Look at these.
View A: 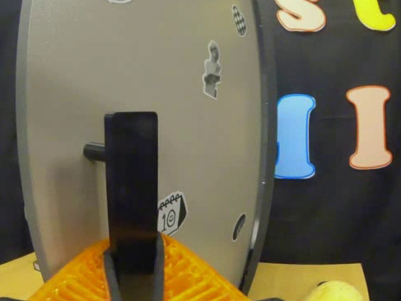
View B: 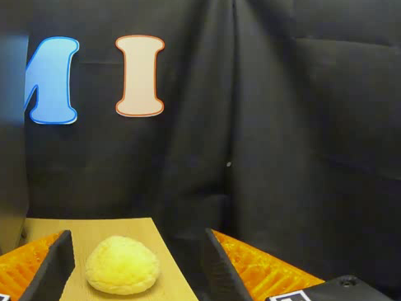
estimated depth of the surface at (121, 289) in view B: 0.41 m
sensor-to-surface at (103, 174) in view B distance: 0.83 m
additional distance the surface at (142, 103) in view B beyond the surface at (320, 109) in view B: 0.14 m
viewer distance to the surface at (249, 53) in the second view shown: 0.83 m
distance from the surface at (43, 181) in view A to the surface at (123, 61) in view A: 0.09 m
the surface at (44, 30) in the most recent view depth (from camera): 0.64 m
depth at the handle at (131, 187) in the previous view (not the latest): 0.11 m
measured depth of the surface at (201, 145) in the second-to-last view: 0.23 m
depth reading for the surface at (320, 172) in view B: 0.71 m
